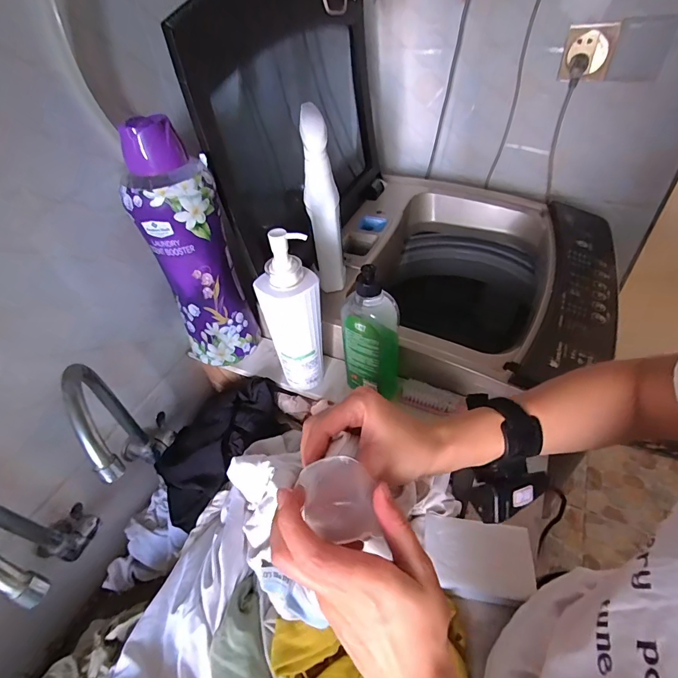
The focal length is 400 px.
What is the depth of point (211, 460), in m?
0.55
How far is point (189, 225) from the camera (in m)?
0.51
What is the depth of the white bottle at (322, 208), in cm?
60.1
